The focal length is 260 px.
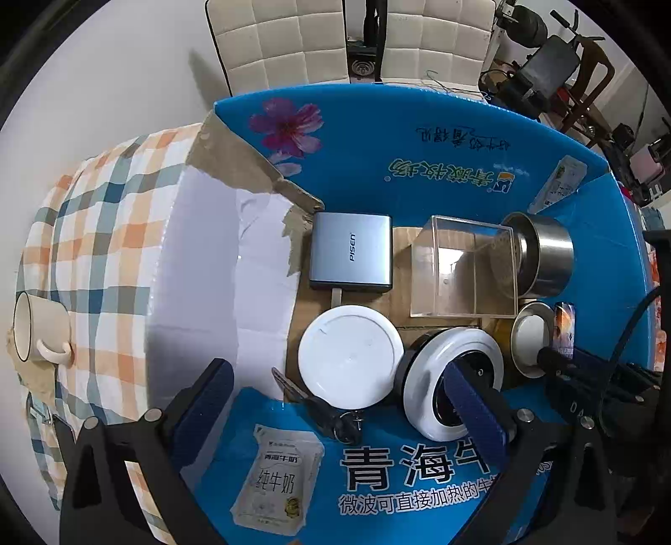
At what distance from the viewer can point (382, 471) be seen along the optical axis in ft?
0.405

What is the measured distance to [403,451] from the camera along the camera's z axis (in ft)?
0.447

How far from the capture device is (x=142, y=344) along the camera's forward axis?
0.194 meters

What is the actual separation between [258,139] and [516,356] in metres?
0.244

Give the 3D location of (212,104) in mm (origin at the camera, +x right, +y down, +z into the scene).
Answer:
(-495, -716, 751)

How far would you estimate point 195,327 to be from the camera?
12.4cm

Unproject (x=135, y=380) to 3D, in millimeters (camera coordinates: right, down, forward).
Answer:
(-203, 96, 187)

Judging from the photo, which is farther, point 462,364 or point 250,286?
point 250,286

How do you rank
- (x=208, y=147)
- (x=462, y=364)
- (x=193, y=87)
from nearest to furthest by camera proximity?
(x=462, y=364) < (x=208, y=147) < (x=193, y=87)

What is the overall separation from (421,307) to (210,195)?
0.171 metres

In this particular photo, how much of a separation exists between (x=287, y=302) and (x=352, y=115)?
140mm

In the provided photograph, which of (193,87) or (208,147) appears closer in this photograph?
(208,147)

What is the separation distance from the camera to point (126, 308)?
0.201m

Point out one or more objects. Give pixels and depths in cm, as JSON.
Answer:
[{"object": "blue cardboard box", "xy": [419, 137], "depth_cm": 14.2}, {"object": "white-rimmed jar", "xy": [427, 378], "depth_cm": 12.8}]

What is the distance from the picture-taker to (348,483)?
0.115 metres

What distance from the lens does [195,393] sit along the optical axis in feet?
0.255

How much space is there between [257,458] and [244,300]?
4.18 inches

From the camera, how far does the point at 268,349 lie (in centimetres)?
18.1
